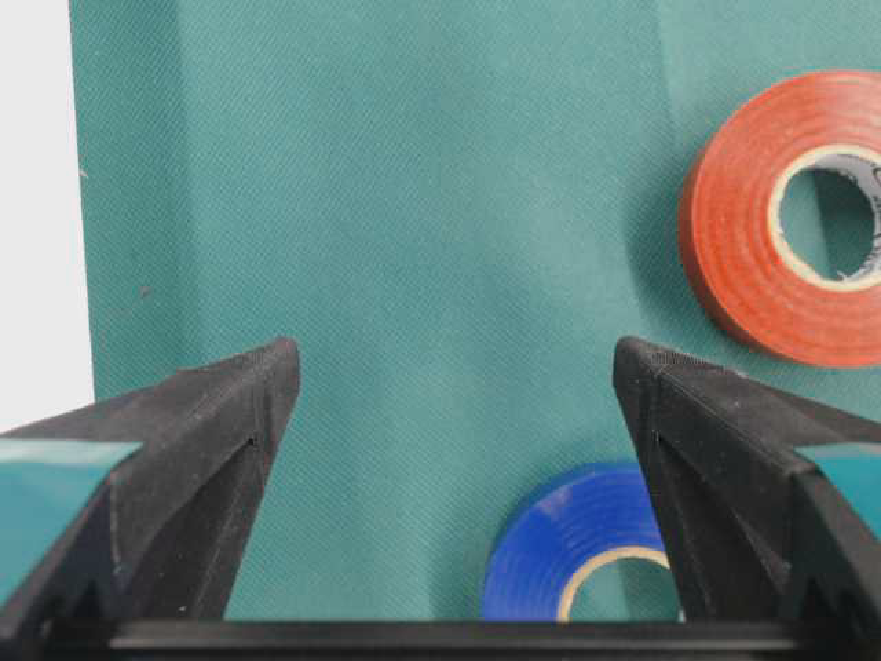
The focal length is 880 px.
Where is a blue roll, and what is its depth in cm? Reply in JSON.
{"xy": [551, 551], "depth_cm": 21.3}
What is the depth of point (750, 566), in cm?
12.3
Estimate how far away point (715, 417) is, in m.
0.112
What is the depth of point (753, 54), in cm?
23.4
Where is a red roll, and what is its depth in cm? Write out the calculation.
Pixel: (745, 234)
Endpoints: (779, 81), (779, 357)
Span in pixels = 357 - 81 = 276 px
Real span: about 6.8 cm
Depth = focal length * real span / span in pixels = 880 * 6.8 / 276 = 21.7 cm
